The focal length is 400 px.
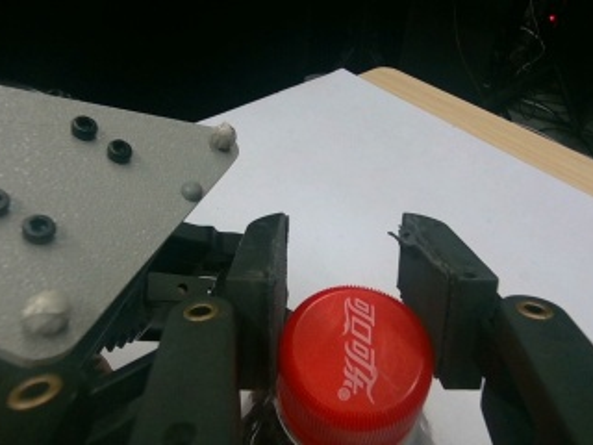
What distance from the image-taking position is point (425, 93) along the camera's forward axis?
1.862ft

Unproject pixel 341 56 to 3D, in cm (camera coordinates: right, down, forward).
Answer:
(16.0, -57.9, 139.7)

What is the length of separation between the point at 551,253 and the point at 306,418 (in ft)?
1.109

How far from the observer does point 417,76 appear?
1440mm

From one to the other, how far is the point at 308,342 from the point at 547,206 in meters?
0.379

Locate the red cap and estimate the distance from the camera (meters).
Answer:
(354, 366), 0.071 meters

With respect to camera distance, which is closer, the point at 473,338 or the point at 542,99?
the point at 473,338

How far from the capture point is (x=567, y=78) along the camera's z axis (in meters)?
1.429

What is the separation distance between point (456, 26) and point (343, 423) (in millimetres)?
1486

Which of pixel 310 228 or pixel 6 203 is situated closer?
pixel 6 203

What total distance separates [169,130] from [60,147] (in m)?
0.022

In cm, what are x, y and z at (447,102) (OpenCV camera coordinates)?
(20.9, -16.5, 54.7)

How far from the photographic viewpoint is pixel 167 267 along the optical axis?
5.34 inches

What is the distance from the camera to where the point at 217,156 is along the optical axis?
0.300 ft

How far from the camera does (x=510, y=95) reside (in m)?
1.574

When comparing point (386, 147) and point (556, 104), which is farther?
point (556, 104)

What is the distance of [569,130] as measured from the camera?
4.932 feet

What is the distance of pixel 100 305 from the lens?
63 mm
